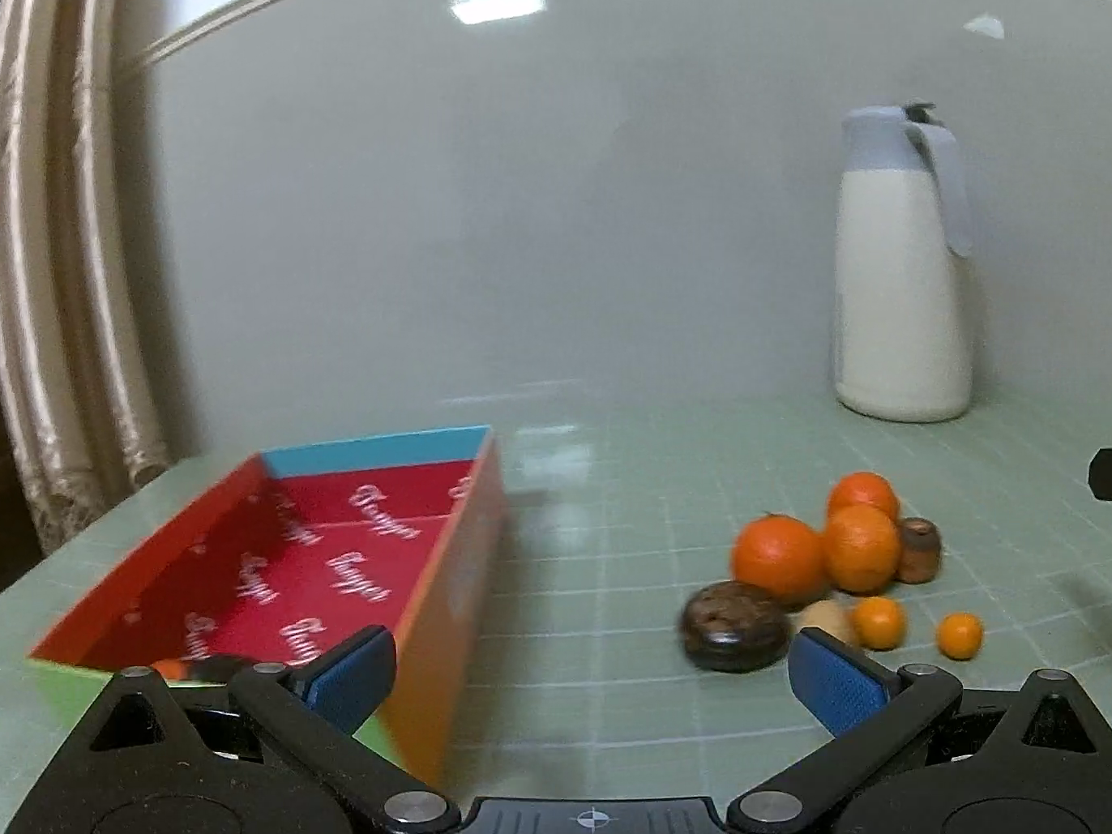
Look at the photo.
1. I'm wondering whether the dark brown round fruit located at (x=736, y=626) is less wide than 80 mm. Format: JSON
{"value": true}
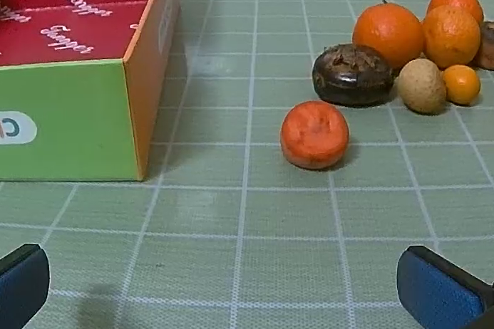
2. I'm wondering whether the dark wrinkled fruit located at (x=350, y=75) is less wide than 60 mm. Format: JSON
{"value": true}
